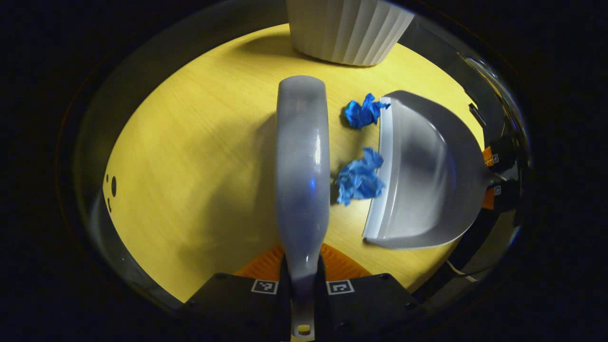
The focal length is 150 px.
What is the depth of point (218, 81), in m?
0.159
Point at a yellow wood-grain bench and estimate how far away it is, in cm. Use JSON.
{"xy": [190, 166], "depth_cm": 14.0}
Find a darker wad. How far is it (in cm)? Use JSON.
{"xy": [363, 111], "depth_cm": 14.2}
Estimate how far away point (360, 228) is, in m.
0.147
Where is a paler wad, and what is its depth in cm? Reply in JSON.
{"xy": [359, 178], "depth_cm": 12.5}
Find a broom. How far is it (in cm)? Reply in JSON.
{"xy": [302, 171], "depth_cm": 9.0}
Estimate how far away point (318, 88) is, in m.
0.094
